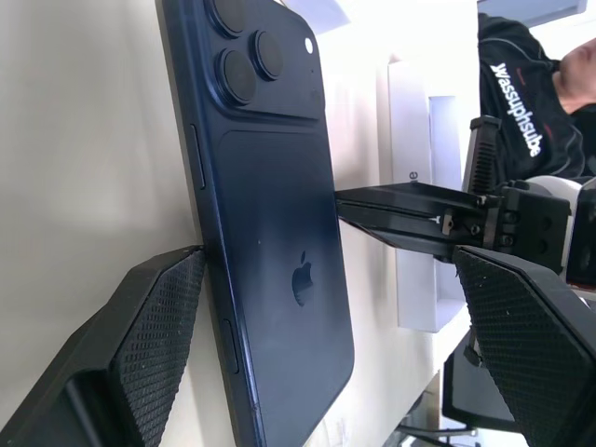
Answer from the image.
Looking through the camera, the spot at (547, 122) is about 88.9 cm away.
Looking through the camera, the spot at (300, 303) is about 12.0 cm away.
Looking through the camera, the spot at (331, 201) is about 14.1 cm away.
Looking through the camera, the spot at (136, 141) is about 8.7 cm away.
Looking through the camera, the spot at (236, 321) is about 9.7 cm away.
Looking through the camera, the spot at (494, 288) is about 8.2 cm away.
